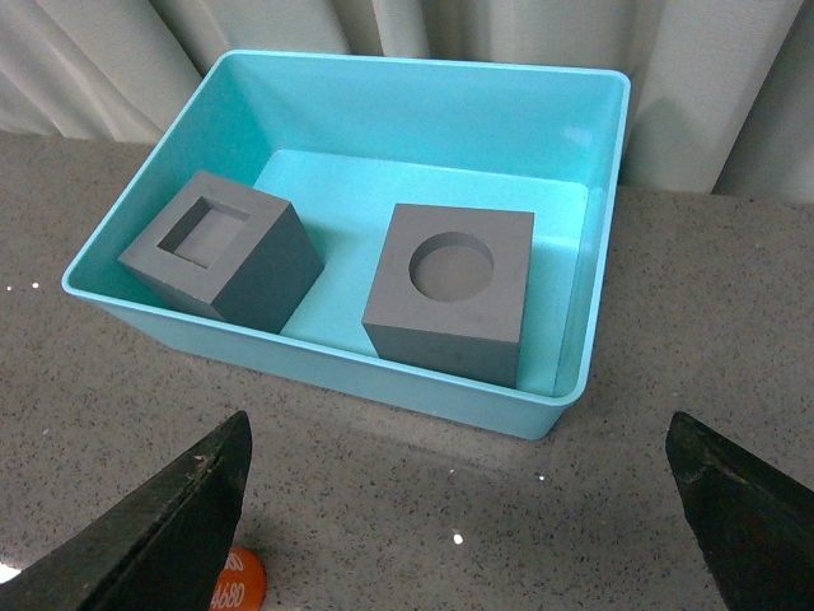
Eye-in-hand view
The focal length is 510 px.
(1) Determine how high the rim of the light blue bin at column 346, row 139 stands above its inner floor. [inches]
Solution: 4
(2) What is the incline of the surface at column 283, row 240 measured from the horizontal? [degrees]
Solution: 89
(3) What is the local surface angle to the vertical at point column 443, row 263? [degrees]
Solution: 87
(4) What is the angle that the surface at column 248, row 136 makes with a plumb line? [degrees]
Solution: 4
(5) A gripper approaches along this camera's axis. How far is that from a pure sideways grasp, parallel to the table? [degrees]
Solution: 58
